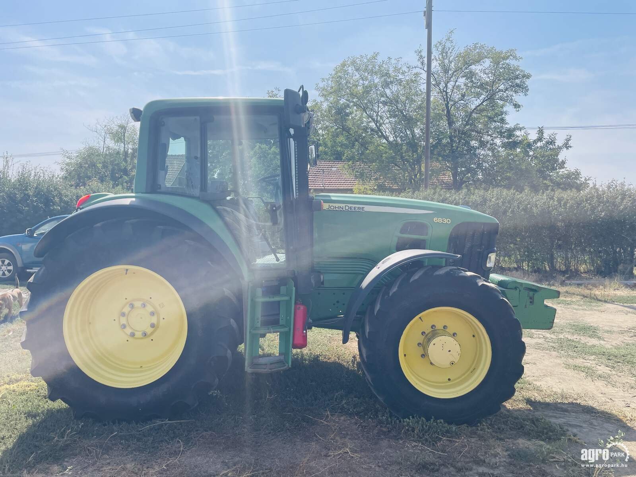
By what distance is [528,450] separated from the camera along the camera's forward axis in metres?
2.98

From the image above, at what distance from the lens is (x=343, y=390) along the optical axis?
12.8 feet

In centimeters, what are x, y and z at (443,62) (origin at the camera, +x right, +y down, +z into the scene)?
(682, -959, 2431)

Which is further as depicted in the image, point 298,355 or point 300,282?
point 298,355

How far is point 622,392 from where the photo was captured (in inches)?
165

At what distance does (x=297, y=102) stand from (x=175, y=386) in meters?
2.27

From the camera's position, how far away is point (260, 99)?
3.60m

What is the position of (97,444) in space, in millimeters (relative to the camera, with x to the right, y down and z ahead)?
(-1480, 1384, 2992)

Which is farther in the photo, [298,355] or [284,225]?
[298,355]

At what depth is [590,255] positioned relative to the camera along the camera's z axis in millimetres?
11922

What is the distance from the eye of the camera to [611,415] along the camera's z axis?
146 inches

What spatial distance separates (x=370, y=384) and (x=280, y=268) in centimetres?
116

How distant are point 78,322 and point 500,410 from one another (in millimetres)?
3407

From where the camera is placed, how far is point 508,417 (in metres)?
3.53

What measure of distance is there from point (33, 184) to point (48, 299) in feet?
54.7

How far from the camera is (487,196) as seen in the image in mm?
13562

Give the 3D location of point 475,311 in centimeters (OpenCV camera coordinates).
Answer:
(119, 55, 337)

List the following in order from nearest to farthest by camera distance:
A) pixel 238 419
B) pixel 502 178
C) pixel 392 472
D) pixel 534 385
pixel 392 472 < pixel 238 419 < pixel 534 385 < pixel 502 178

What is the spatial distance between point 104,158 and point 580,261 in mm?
39205

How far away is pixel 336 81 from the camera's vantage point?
83.9 ft

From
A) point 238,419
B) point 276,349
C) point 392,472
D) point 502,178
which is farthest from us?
point 502,178

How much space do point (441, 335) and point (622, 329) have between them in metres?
4.92

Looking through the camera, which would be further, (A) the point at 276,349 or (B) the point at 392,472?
(A) the point at 276,349
